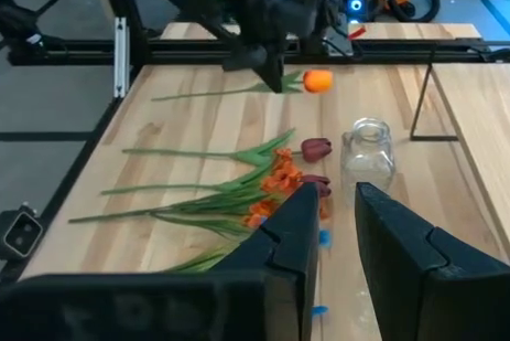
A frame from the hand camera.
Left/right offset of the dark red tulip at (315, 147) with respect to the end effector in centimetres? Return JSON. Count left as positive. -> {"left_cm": 0.2}
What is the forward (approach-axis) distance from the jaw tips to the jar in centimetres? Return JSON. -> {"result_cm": 30.7}
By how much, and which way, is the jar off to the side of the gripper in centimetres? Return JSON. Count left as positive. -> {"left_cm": -5.9}
